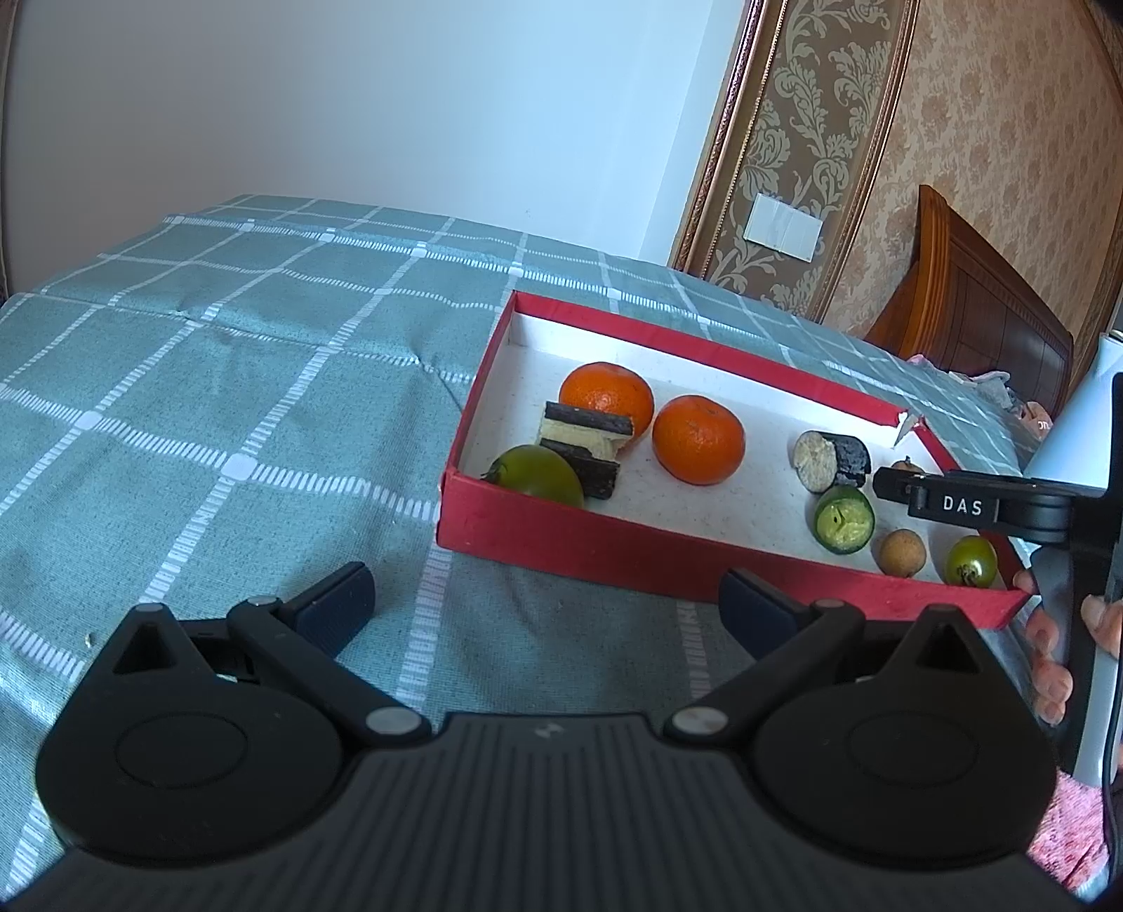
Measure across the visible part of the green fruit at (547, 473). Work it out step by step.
Physical size ≈ 3.0 cm
Edges: (495, 459), (579, 482)
Size in pixels = √((579 - 495)² + (482 - 459)²) = 87 px
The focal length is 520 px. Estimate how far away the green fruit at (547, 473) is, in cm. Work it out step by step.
Depth = focal length · physical size / size in pixels = 520 · 3.0 / 87 = 17.9 cm
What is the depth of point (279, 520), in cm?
16.6
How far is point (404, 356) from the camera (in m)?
0.276
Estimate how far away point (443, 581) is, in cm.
16.5
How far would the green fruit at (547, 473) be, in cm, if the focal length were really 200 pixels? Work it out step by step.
Depth = focal length · physical size / size in pixels = 200 · 3.0 / 87 = 6.9 cm
